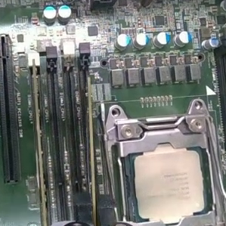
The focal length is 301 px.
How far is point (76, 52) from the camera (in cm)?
18.9
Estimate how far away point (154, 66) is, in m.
0.198
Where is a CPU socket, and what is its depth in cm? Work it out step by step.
Pixel: (166, 175)
Endpoints: (108, 177), (221, 168)
Span in pixels = √((221 − 108)² + (177 − 168)²) = 113 px
True span ≈ 7.4 cm
Depth = focal length × true span ÷ span in pixels = 301 × 7.4 ÷ 113 = 19.7 cm
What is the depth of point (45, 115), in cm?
18.8
